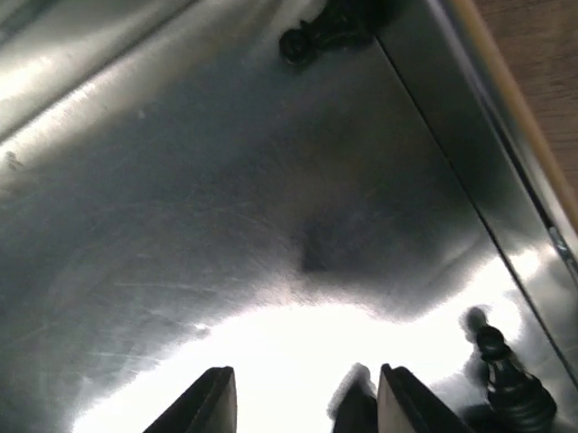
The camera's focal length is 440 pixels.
> Depth of the spot at pixel <232, 355> from the viewer (centimeters)?
~13 cm
> Is the spot at pixel <33, 320> at less than 6 cm from the camera? Yes or no?
no
> Give an estimate of the distance between the spot at pixel <179, 239> and the spot at pixel <232, 355>. Measure in centimeters.
~4 cm
> Estimate how far from the lens the spot at pixel <179, 239> is. Measure in centimeters.
~12 cm
> Work out how far the spot at pixel <91, 76> is from the spot at pixel <367, 364>. Measure in centimeters.
~11 cm
> Please estimate how far the spot at pixel <16, 297> lies from the spot at pixel <541, 369>. Measure in centimeters.
~16 cm
> Find the depth of the spot at pixel <367, 364>. Measure in centimeters.
~13 cm
